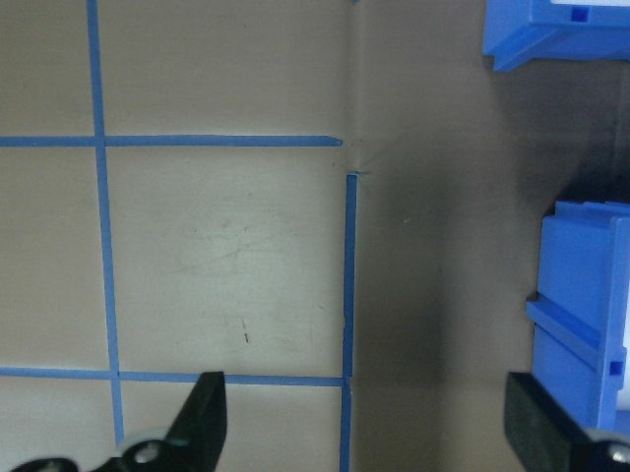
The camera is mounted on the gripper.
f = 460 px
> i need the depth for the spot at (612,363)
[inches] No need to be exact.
around 12 inches
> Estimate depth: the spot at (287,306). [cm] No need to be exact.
around 46 centimeters
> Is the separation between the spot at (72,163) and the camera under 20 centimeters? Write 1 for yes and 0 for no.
0
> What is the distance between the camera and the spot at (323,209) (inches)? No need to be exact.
around 17 inches
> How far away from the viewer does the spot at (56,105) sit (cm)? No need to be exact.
around 44 centimeters
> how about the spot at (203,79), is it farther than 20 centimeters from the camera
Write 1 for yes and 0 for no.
1
